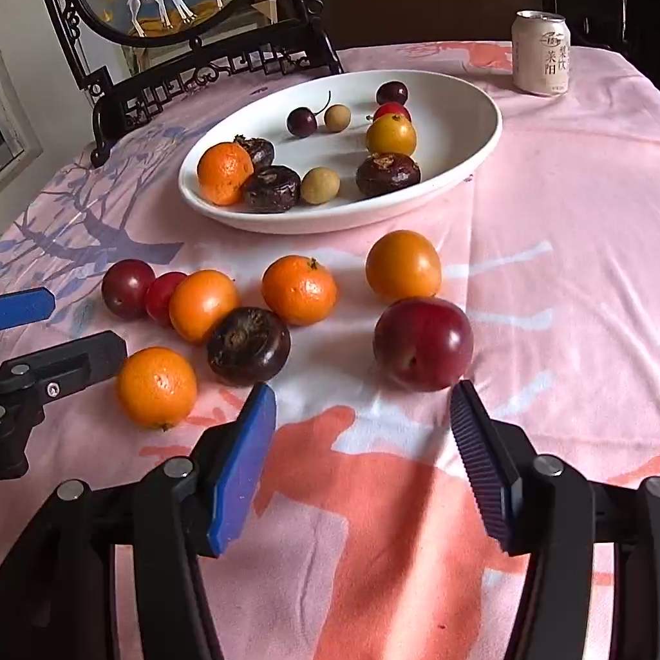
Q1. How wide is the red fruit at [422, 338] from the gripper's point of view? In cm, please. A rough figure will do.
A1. Around 4 cm across.

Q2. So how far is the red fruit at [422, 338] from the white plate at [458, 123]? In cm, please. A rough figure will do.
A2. About 23 cm.

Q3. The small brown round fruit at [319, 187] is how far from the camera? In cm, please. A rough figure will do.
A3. Approximately 25 cm.

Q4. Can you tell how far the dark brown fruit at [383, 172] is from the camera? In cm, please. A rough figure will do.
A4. Estimated at 24 cm.

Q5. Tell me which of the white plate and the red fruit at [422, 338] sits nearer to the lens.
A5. The red fruit is closest.

